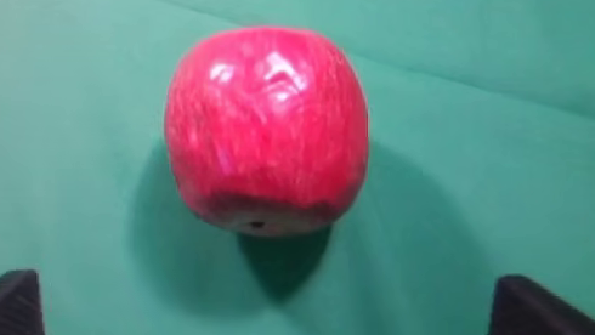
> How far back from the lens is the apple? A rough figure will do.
About 197 millimetres.
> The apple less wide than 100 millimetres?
Yes.
